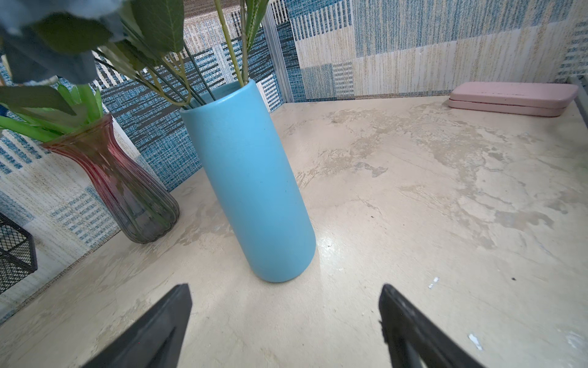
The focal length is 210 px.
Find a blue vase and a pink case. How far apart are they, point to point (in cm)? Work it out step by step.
Blue vase: pixel (231, 131), depth ≈ 16.7 cm
Pink case: pixel (525, 98), depth ≈ 36.2 cm
Gap in the image plane ≈ 47.8 cm
Depth gap = 36.2 - 16.7 = 19.5 cm
Total distance = √(gap in the image plane² + depth gap²) = √(47.8² + 19.5²) = 51.6 cm
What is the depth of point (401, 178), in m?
0.340
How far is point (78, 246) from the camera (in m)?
0.452
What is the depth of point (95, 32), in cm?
9.3
